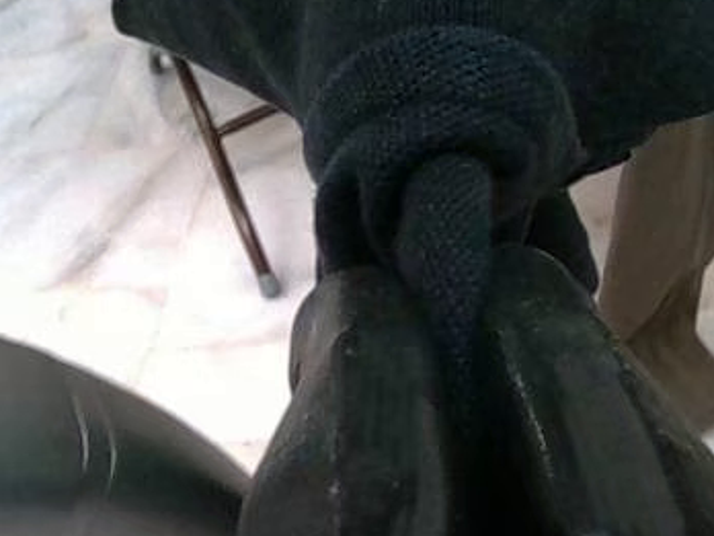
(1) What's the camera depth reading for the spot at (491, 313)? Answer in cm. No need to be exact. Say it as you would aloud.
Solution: Seven centimetres.
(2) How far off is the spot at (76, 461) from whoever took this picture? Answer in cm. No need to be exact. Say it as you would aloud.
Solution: Twenty-nine centimetres.
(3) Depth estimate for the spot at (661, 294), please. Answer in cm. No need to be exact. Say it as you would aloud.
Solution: Seventy-seven centimetres.
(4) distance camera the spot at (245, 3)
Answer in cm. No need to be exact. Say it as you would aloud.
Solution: Thirteen centimetres.
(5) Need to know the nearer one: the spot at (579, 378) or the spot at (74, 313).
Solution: The spot at (579, 378).
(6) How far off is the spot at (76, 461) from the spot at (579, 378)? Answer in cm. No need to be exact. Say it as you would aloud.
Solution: Twenty-six centimetres.
